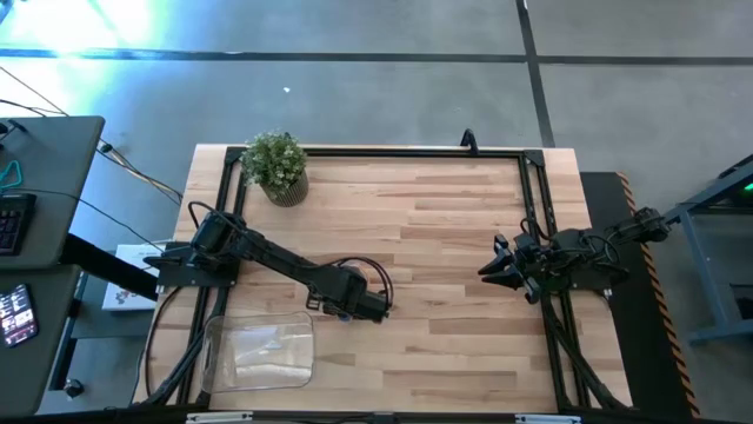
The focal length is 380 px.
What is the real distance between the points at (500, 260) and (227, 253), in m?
0.582
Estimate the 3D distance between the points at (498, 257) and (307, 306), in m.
0.460
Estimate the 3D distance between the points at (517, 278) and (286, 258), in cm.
48.9
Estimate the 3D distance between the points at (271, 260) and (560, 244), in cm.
58.3
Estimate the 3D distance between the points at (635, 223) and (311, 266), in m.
0.756
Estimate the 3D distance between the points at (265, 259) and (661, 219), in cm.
95.2
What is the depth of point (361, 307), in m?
0.771
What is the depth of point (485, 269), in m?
0.855
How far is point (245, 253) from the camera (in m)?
0.653
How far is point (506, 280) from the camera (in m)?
0.843
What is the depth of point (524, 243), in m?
0.804
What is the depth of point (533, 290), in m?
0.769
